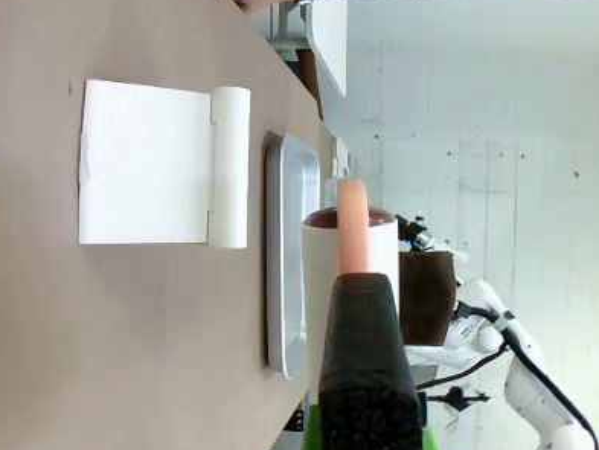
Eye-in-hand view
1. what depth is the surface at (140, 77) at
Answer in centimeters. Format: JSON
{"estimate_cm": 40.2}
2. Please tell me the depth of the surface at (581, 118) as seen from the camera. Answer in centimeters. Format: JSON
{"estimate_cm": 352.1}
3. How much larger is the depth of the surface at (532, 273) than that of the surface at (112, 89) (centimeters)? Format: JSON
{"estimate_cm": 325.6}
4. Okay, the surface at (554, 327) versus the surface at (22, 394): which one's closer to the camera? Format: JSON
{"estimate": "surface at (22, 394)"}
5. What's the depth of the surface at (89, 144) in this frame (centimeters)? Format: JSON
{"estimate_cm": 32.7}
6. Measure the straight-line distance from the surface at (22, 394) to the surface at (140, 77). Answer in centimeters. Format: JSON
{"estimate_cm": 24.6}
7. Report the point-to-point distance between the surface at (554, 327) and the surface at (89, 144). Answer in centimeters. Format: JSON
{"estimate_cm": 382.7}
